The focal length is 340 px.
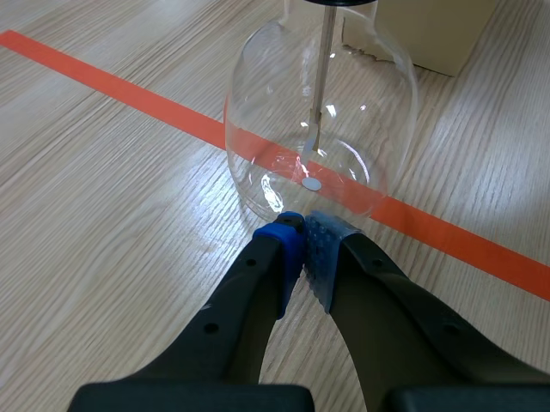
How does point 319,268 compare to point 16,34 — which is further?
point 16,34

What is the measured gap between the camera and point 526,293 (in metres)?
0.173

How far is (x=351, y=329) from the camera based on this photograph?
10.0 cm

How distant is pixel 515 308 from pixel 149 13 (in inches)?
14.32

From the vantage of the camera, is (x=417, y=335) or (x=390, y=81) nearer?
(x=417, y=335)

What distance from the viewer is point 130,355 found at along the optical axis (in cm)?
16.1

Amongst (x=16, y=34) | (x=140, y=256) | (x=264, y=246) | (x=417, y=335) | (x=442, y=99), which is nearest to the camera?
(x=417, y=335)

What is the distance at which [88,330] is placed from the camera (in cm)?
16.7

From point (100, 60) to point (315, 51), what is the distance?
230 mm

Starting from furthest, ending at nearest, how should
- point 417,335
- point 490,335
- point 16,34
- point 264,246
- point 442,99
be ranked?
1. point 16,34
2. point 442,99
3. point 490,335
4. point 264,246
5. point 417,335

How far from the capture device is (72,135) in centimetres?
23.4

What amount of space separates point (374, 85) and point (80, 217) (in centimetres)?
22.2

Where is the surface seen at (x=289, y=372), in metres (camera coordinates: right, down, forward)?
(0.005, 0.074, 0.155)

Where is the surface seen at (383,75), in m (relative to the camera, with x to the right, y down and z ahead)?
(0.082, -0.108, 0.262)

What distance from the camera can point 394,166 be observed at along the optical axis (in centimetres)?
21.7

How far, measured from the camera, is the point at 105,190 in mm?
209

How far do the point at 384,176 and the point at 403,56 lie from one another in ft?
0.387

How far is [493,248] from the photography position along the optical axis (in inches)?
7.33

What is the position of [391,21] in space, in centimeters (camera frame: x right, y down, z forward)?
(8.5, -14.4, 25.1)

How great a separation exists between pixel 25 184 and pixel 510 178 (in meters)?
0.308

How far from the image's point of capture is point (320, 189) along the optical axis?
0.658ft

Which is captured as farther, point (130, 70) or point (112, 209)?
point (130, 70)

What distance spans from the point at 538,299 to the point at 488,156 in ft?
0.313
